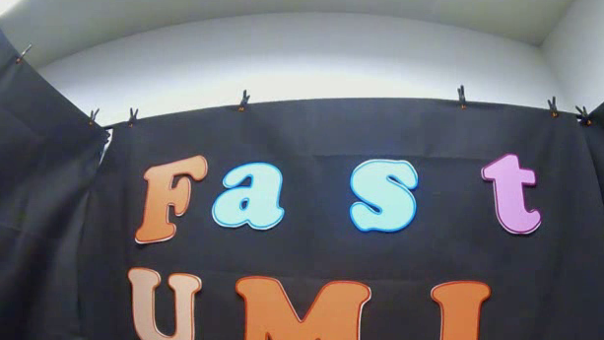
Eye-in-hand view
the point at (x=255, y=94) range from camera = 1.25 metres
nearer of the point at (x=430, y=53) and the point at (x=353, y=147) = The point at (x=353, y=147)
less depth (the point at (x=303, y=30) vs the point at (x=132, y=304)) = The point at (x=132, y=304)
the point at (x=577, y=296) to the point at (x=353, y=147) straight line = 0.83 metres
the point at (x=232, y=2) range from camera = 2.07 metres
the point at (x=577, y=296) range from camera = 0.57 metres
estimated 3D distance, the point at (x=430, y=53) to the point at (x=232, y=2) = 1.47 metres
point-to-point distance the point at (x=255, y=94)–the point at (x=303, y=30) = 0.99 metres
